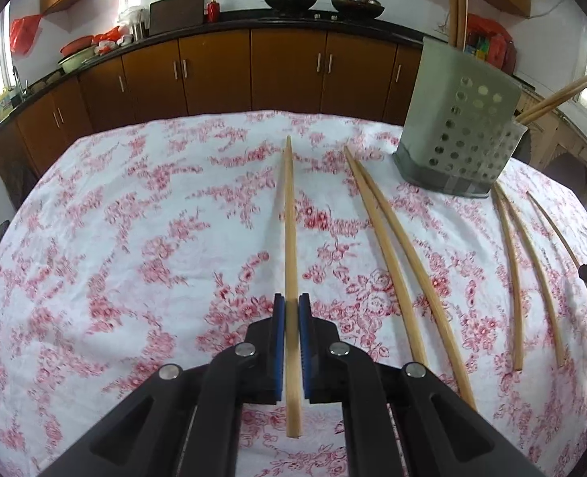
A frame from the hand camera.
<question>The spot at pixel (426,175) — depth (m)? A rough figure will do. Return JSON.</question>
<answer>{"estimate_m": 0.21}</answer>
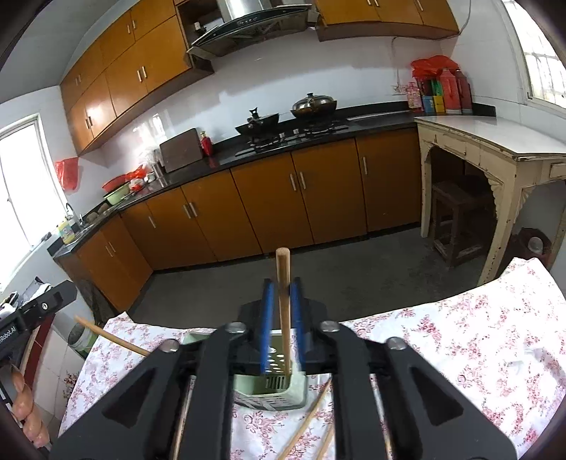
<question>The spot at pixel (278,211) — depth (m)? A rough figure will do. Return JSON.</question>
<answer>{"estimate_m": 1.39}</answer>
